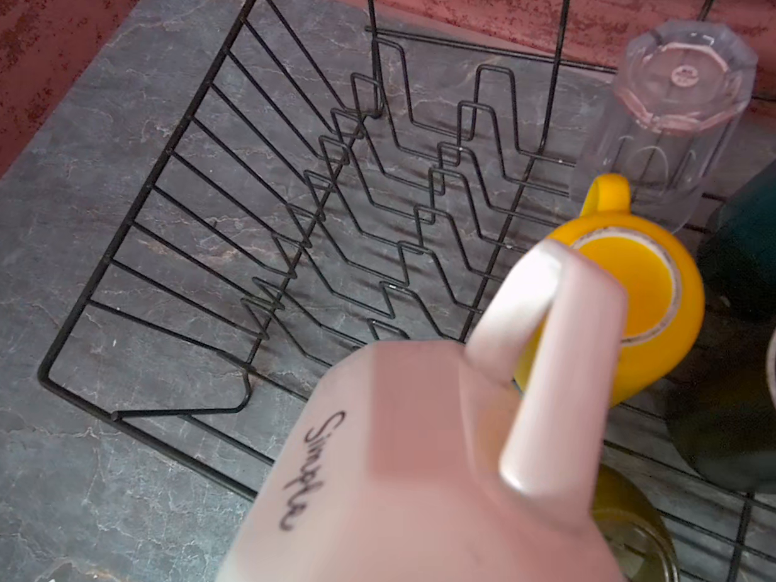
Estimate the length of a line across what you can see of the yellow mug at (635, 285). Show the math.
True size ≈ 10.0 cm
Edge pixels: (596, 179), (667, 372)
Apparent size = √((667 - 596)² + (372 - 179)²) = 206 px
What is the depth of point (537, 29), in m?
0.38
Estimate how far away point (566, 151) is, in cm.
34.8
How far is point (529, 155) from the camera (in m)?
0.34
